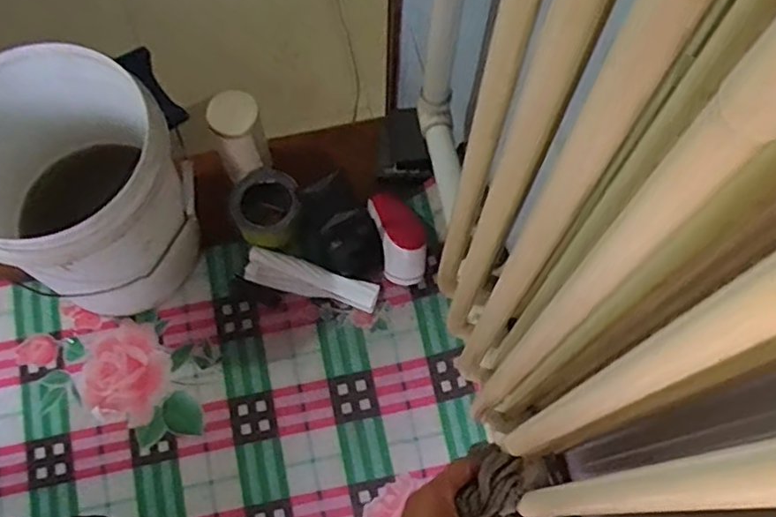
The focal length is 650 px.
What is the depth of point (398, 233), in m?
0.863
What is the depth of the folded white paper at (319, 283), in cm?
93.1
